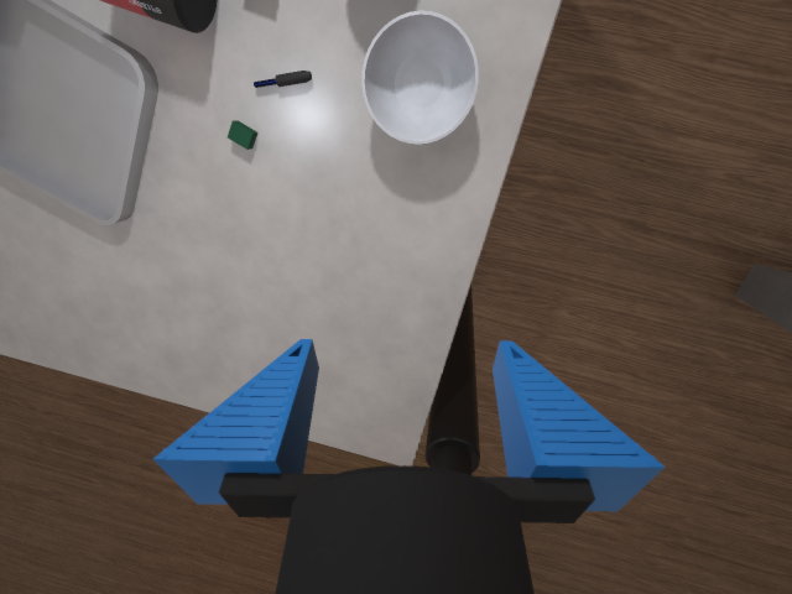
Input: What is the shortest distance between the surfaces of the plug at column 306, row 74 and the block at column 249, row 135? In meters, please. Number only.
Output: 0.047
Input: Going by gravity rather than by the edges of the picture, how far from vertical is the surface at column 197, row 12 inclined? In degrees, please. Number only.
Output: 0
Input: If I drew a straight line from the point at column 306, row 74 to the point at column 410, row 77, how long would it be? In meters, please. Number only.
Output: 0.118
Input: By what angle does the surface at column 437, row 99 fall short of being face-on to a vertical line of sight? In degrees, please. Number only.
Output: 5
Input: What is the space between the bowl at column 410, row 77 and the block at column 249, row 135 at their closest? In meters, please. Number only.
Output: 0.156
